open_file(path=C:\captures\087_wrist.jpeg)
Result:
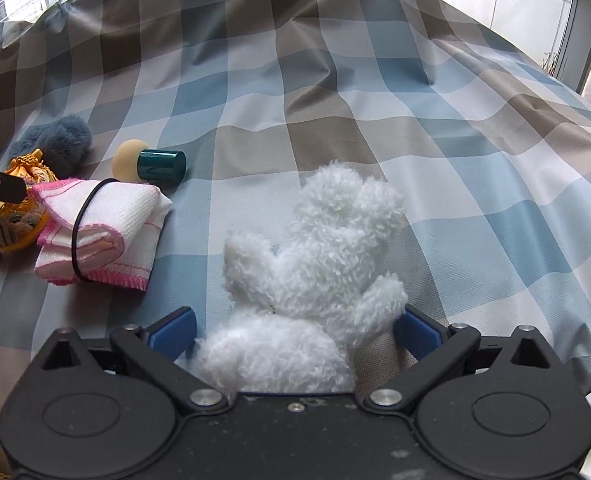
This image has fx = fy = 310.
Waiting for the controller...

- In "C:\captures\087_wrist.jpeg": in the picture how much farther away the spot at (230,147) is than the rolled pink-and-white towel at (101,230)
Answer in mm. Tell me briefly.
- Estimated 105 mm.
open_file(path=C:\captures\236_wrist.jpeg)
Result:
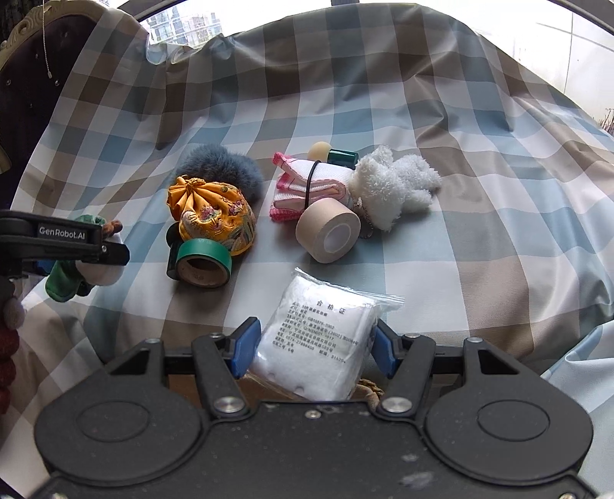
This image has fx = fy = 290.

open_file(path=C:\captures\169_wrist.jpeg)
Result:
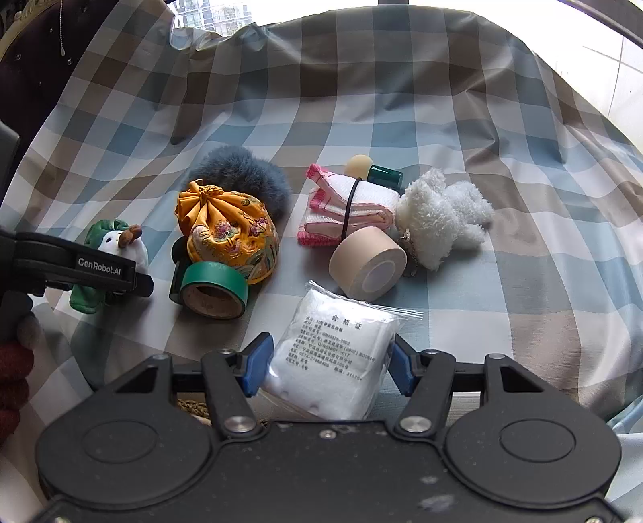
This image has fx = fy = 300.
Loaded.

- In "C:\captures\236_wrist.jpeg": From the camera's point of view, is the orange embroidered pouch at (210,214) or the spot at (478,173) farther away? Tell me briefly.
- The spot at (478,173), I'd say.
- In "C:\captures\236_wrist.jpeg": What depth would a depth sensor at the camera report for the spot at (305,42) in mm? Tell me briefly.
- It's about 431 mm away.
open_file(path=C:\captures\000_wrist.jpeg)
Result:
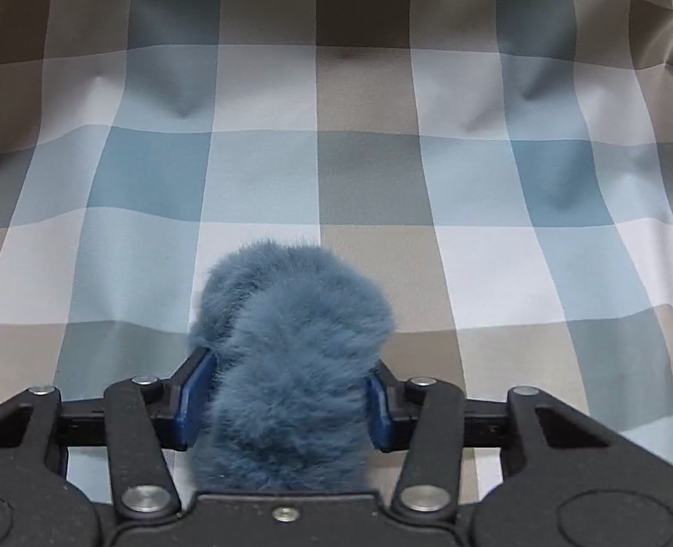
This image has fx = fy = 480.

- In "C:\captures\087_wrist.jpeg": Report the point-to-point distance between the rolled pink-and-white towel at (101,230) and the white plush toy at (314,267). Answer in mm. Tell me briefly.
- 103 mm
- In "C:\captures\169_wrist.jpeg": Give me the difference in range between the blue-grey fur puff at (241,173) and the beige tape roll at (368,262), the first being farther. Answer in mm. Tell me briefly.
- That's about 53 mm.
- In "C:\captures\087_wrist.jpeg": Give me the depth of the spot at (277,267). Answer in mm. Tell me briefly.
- I'd say 115 mm.
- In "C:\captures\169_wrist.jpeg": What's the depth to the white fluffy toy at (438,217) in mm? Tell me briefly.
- The depth is 202 mm.
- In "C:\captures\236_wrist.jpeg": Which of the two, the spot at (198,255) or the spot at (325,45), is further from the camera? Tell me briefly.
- The spot at (325,45) is the more distant one.
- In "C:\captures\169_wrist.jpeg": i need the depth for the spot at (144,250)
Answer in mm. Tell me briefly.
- It's 205 mm away.
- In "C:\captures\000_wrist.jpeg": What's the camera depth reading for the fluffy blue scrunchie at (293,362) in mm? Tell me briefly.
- 115 mm or so.
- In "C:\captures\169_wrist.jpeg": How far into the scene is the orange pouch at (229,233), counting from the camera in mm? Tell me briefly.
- Maybe 196 mm.
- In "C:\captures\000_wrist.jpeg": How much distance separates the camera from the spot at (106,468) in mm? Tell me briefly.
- I'd estimate 162 mm.
